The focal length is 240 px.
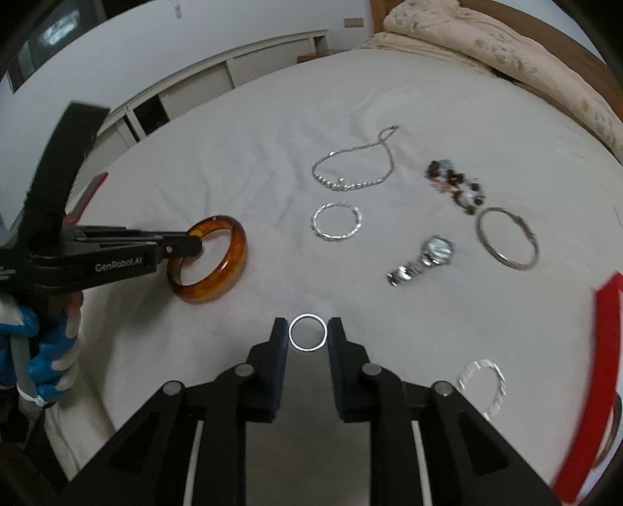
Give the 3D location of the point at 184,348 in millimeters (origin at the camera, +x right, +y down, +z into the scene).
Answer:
(-92, 65, 150)

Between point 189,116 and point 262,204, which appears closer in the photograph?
point 262,204

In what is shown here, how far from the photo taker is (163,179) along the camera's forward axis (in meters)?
0.30

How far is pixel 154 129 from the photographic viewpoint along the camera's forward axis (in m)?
1.05

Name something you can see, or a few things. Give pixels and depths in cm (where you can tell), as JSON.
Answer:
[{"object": "silver wristwatch", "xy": [428, 256], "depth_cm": 16.2}, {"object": "red jewelry box", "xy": [599, 350]}, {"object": "thin metal hoop bangle", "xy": [506, 243]}, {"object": "twisted silver bangle", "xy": [336, 222]}, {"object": "small silver ring", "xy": [307, 332]}, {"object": "silver bead necklace", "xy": [350, 175]}]

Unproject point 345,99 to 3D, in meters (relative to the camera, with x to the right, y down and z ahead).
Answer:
(0.068, -0.295, 0.362)

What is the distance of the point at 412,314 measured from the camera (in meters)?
0.14

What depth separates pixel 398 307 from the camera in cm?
14.5

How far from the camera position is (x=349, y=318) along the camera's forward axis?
14.7cm

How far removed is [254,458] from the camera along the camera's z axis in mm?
103

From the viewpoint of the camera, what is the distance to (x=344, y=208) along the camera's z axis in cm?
20.1

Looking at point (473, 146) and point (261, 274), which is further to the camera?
point (473, 146)

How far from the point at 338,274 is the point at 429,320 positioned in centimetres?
7.0

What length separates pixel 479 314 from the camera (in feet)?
0.43

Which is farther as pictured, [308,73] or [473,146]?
[308,73]

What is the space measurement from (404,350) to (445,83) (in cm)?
67.1

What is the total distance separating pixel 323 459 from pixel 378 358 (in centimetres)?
7.0

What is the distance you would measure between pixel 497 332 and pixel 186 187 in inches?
14.04
